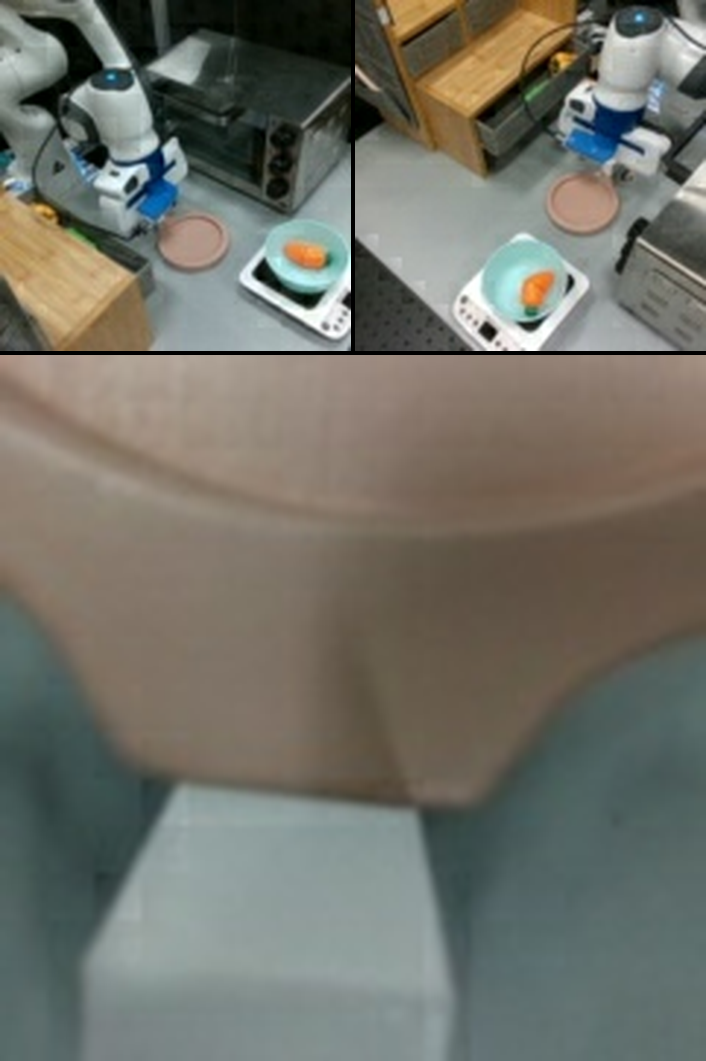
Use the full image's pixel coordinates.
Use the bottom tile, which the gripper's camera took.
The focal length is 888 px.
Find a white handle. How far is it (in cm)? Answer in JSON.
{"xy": [273, 934], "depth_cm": 5.0}
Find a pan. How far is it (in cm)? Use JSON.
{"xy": [355, 576], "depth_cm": 6.5}
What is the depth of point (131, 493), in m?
0.063
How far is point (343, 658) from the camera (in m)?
0.066
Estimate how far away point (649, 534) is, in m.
0.064
